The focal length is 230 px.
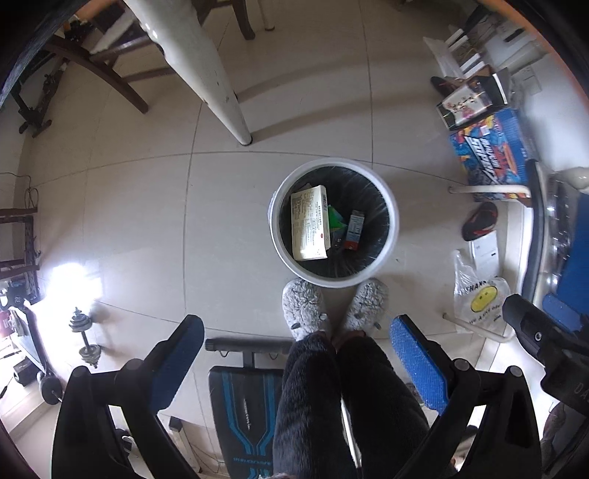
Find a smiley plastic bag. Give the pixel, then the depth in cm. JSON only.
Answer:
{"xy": [478, 299], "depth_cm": 59.4}

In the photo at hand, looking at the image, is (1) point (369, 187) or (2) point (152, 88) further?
(2) point (152, 88)

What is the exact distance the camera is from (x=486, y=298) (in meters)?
0.59

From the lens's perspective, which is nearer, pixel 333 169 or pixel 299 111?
pixel 333 169

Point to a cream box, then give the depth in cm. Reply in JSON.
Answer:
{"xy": [308, 225], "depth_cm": 42.0}

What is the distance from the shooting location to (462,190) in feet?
1.98

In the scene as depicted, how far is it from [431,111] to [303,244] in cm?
76.5

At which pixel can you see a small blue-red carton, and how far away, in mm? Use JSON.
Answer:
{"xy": [354, 230], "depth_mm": 515}

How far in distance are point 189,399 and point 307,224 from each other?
905mm

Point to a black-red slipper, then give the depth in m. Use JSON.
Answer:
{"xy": [478, 221], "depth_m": 0.657}

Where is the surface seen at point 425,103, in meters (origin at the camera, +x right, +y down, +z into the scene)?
(0.505, -0.538, 0.651)

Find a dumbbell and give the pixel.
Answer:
(85, 336)

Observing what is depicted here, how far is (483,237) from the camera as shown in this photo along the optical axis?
662 millimetres

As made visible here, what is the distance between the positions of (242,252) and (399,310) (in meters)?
0.57

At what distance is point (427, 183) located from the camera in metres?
0.67

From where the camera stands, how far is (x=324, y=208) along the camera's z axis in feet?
1.36

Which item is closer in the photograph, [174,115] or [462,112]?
[462,112]

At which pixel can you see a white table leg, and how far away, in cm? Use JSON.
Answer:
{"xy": [216, 84], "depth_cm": 30.8}

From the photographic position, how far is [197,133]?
26.10 inches

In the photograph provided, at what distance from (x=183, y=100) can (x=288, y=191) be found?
2.077 feet

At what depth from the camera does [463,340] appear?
0.71 metres

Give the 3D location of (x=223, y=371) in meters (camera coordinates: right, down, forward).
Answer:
(-0.237, 0.429, 0.624)

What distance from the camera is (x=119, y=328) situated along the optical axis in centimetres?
70.3
